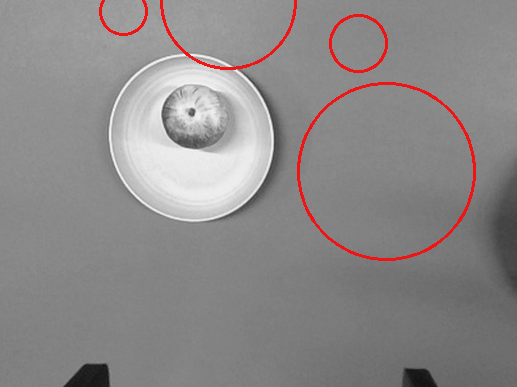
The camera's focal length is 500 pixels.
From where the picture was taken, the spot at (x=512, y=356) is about 24 inches away.
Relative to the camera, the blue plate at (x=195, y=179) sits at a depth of 24 inches.
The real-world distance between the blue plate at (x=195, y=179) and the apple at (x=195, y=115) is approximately 4 inches.
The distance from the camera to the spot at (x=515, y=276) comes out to 24 inches.
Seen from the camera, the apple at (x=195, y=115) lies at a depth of 22 inches.
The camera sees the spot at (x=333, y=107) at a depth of 23 inches.
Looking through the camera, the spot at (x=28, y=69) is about 25 inches away.
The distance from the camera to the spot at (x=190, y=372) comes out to 26 inches.
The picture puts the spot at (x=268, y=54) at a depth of 23 inches.
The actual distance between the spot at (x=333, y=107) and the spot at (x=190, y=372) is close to 16 inches.
